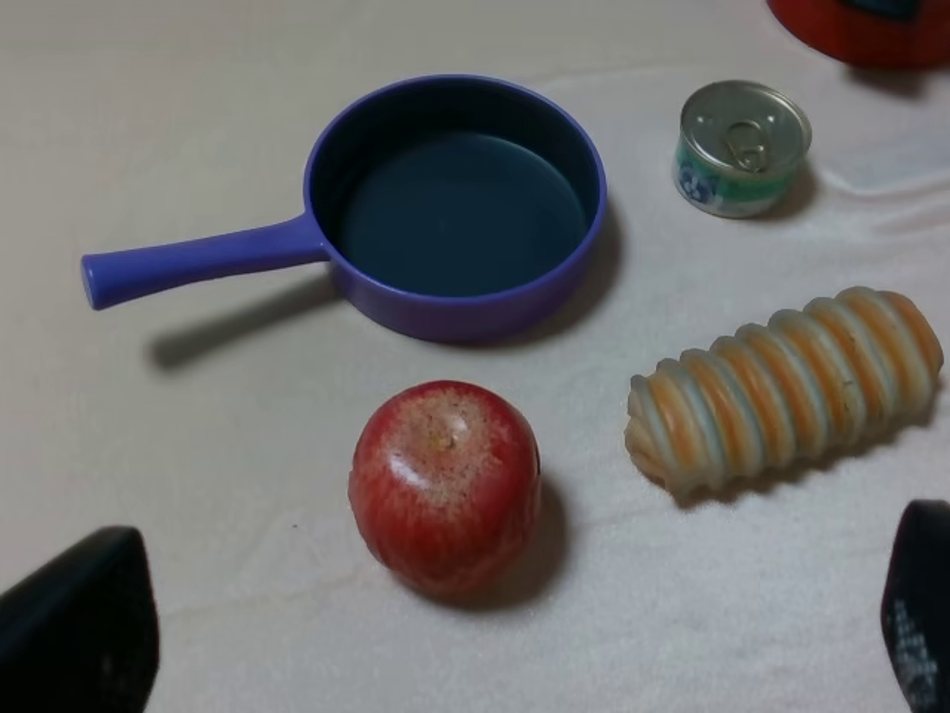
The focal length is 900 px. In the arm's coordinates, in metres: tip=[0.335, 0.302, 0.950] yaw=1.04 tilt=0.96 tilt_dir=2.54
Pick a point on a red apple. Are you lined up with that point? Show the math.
Red apple: at (447, 482)
Where the gripper would land if lowered vertically: below the picture
Offset right in the picture ≈ 0.001 m
Offset up in the picture ≈ 0.091 m
Picture right, in the arm's axes = (cos(yaw), sin(yaw)) = (cos(1.04), sin(1.04)) = (0.506, 0.862)
Picture up, in the arm's axes = (-sin(yaw), cos(yaw)) = (-0.862, 0.506)
Move = offset right × picture right + offset up × picture up = 0.001 × (0.506, 0.862) + 0.091 × (-0.862, 0.506) = (-0.078, 0.047) m
Target = tip + move = (0.335, 0.302) + (-0.078, 0.047) = (0.257, 0.349) m
Distance to move = √((-0.078)² + 0.047²) = 0.091 m
Lined up (within 0.02 m)? 0.091 ≥ 0.02, so no
